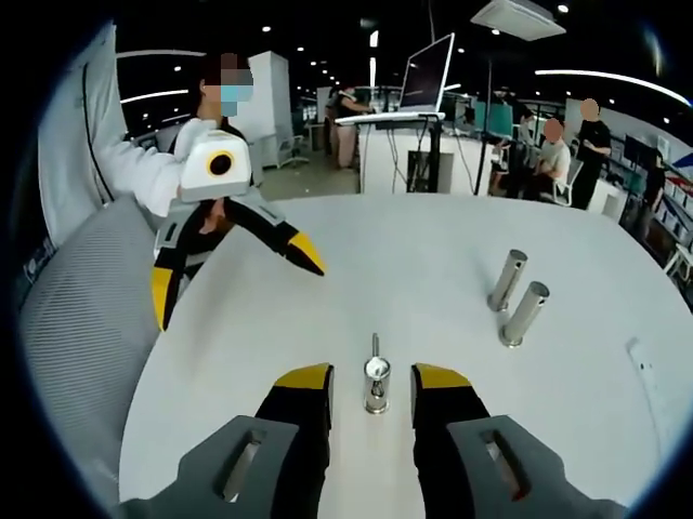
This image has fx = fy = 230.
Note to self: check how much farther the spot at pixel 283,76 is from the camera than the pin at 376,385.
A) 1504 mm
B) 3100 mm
B
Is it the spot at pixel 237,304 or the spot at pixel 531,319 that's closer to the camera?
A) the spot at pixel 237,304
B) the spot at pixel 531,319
B
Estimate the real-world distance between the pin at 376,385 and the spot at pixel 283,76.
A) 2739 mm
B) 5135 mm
B
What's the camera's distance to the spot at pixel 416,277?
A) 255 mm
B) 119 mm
A
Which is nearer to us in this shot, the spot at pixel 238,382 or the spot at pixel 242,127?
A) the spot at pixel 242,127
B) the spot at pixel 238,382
B
